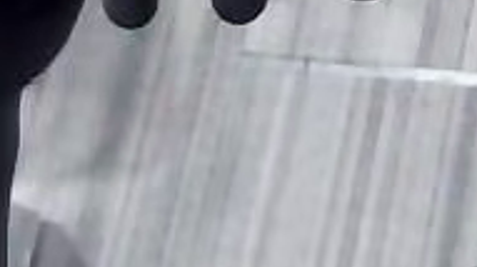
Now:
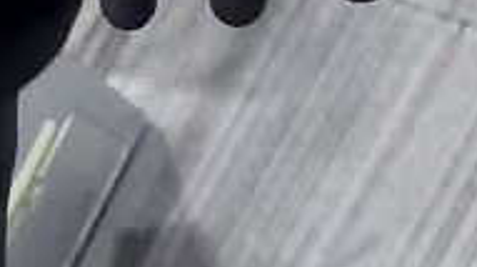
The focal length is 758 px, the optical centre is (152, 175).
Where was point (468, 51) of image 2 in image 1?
[317, 82]
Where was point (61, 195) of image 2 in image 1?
out of view
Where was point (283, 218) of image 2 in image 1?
out of view
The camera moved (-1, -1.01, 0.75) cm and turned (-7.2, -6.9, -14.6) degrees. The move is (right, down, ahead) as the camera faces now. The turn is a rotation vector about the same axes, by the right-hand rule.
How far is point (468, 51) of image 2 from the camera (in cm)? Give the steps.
Same point in image 1: (317, 82)
Lens distortion: small
Corrected for the turn = (317, 82) rotated by (7.2, 6.9, 14.6) degrees = (451, 39)
Parallax in x = 451 - 468 = -17 px
Pixels from centre = 451 - 152 = 299 px
Depth = (focal length · move right - pixels from centre · move ahead) / parallax = (758 · (-1) - 299 · 0.75) / (-17) = (-758 - 224.25) / (-17) = -982.25 / (-17) = 57.8 cm
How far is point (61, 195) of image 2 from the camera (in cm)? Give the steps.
Same point in image 1: out of view, so can't triangulate
Depth ≈ 59.2 cm
